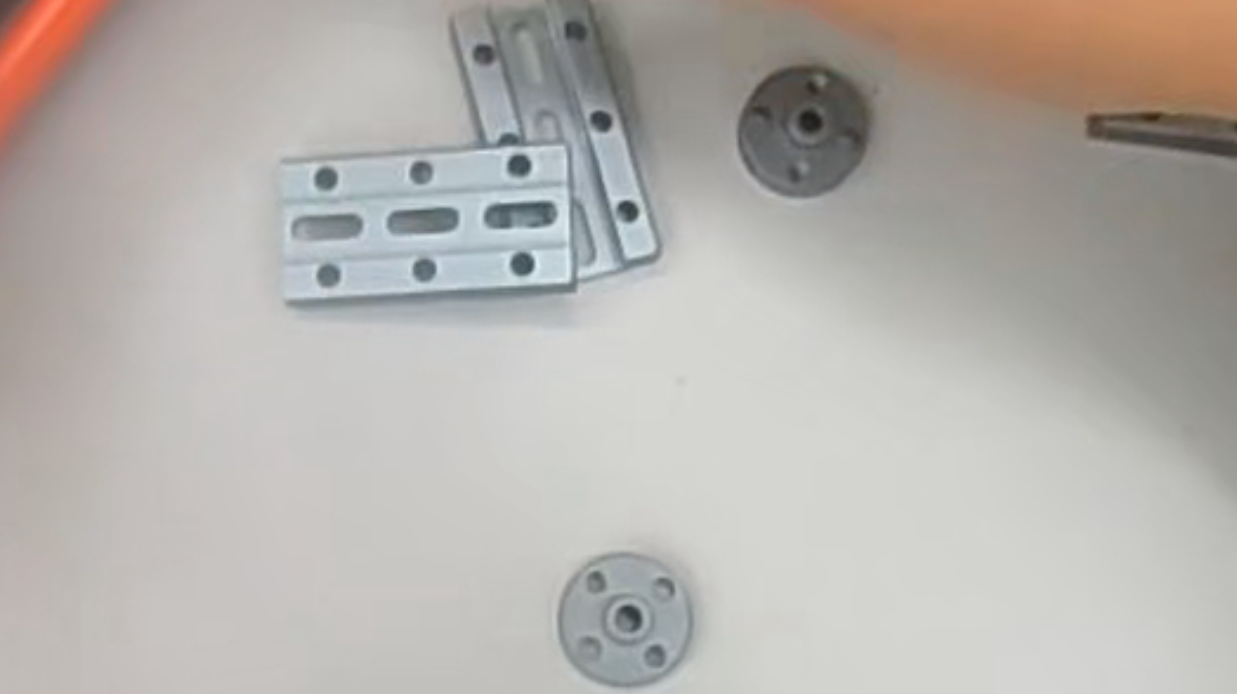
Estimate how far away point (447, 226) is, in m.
0.267
